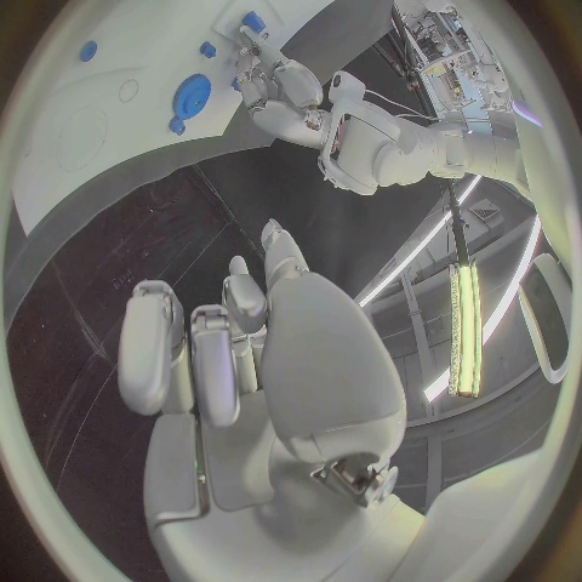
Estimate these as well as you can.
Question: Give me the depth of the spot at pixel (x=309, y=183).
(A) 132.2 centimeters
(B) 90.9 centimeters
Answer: (B)

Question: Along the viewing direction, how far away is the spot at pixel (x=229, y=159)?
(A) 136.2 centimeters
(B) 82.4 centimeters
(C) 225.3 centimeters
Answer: (B)

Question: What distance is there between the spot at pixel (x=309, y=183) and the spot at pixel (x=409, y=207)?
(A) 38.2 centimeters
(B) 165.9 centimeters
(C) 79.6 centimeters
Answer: (C)

